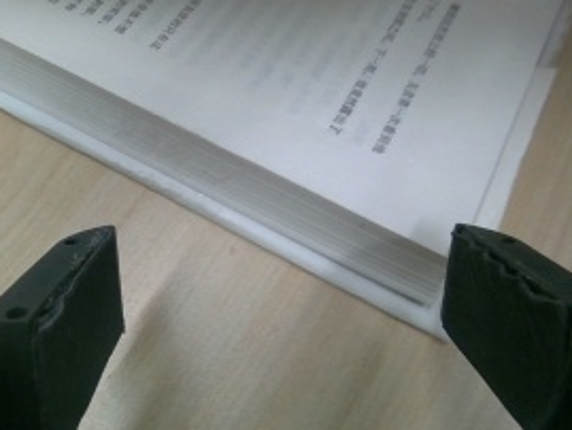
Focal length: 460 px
- What's the depth to the point at column 409, row 184? [centimetres]
= 12.0
- Tell me how far into the scene the point at column 426, row 173 sits, measured from the camera. [centimetres]
= 11.8
- Between the point at column 22, row 81 and the point at column 483, row 130, which is further from where the shot was taken?
= point at column 22, row 81
- Estimate how far from the lens the pages seen at column 298, row 64 is. [centimetres]
= 12.3
